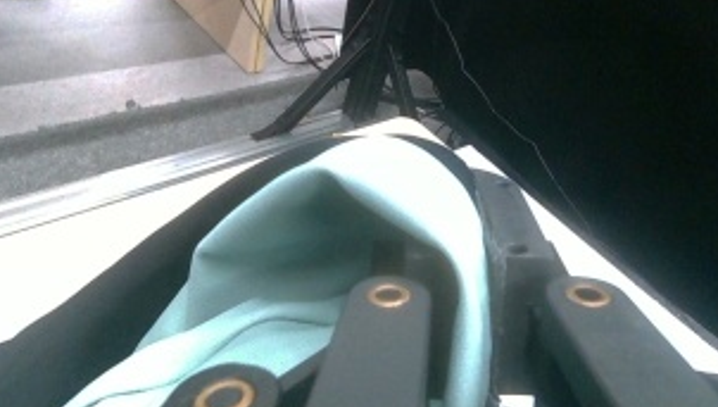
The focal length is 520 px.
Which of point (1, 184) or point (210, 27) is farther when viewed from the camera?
point (210, 27)

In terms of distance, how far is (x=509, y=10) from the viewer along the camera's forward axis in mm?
1100

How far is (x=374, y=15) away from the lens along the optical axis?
4.538 ft

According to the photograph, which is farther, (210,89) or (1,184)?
(210,89)

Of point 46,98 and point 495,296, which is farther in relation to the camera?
point 46,98

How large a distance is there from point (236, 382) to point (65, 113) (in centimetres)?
155.7

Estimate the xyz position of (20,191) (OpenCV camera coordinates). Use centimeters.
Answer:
(-74.6, -2.8, 120.3)

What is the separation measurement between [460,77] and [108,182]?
0.883 meters

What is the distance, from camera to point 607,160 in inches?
37.58

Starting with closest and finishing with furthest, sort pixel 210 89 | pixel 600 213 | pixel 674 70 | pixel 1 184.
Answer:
pixel 674 70 < pixel 600 213 < pixel 1 184 < pixel 210 89

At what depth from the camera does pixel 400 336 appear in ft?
0.212

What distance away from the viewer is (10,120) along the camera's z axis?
1339mm

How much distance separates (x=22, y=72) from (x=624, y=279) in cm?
158.2

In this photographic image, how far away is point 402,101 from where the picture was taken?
1.515m

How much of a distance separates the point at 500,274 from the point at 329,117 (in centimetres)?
160.8

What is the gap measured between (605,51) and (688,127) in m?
0.211

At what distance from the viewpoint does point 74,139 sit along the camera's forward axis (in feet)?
4.422

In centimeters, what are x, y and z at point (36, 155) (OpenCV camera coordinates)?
(-76.0, -11.4, 128.3)

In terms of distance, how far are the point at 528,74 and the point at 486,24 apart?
17.8cm

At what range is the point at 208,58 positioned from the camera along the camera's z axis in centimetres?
173.9

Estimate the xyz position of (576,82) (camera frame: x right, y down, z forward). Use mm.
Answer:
(436, -243, 989)

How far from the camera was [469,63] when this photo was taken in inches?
48.47

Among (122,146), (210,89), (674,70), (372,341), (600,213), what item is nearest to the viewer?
(372,341)
